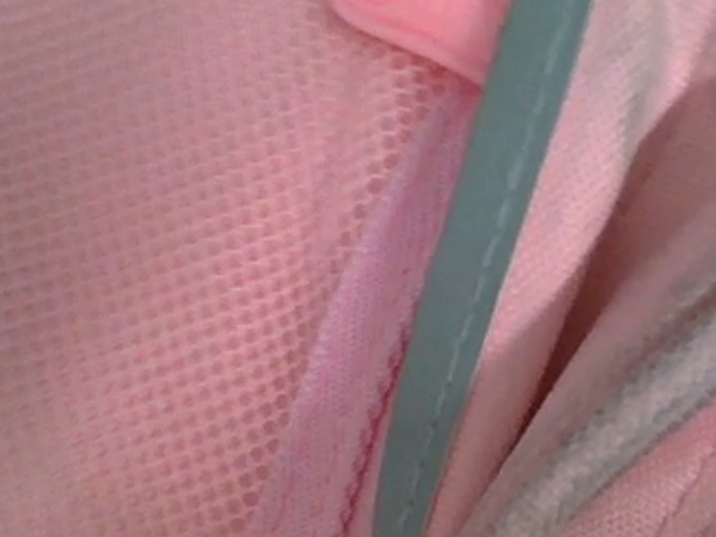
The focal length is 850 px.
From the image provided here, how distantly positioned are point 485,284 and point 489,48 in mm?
34

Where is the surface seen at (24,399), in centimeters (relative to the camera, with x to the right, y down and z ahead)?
(-4.0, 1.6, 10.4)

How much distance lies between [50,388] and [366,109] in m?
0.05

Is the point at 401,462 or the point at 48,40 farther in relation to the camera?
the point at 48,40

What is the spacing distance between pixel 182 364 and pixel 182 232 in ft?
0.05

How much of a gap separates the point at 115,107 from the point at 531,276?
0.187 ft

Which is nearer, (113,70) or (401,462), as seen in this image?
(401,462)

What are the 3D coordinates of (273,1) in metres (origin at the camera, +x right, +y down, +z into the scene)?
(-0.011, -0.034, 0.114)

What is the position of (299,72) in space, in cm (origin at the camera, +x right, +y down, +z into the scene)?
(-0.7, -2.5, 11.1)

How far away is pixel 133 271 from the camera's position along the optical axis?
0.349 ft

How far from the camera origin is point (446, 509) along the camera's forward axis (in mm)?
85

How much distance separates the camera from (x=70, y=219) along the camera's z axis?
10.8 cm

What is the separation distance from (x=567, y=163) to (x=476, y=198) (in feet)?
0.04

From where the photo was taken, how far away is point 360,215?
0.11 m

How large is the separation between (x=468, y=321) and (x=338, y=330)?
20 millimetres

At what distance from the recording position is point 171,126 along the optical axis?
110 mm

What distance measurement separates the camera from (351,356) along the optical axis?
102mm

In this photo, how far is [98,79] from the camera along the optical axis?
112 millimetres

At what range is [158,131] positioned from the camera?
110 millimetres

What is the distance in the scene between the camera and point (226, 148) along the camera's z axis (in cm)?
10.9
